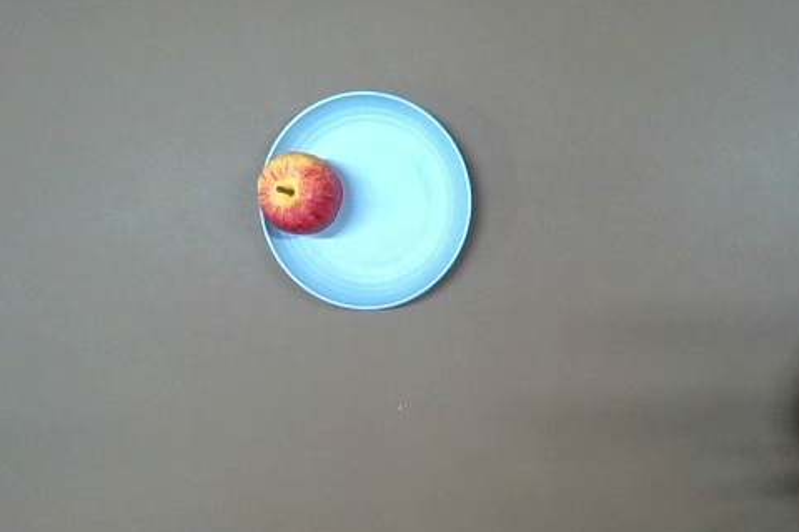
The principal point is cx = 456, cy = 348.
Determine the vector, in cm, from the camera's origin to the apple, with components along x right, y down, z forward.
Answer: -13.5, -13.4, 56.6
